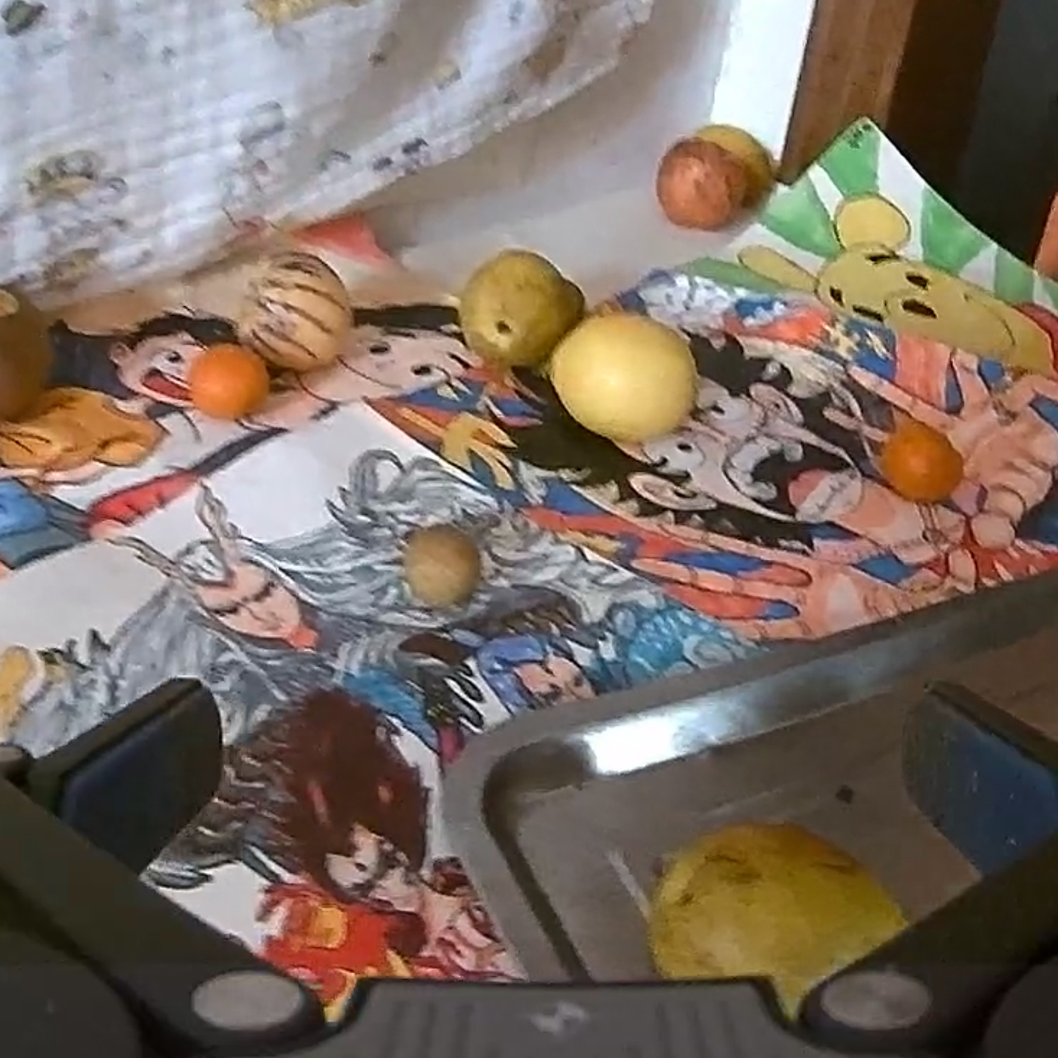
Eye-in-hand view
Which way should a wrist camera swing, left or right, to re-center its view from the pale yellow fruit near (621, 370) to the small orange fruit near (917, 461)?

right

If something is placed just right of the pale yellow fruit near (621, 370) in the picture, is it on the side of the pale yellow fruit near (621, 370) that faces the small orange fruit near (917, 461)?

yes

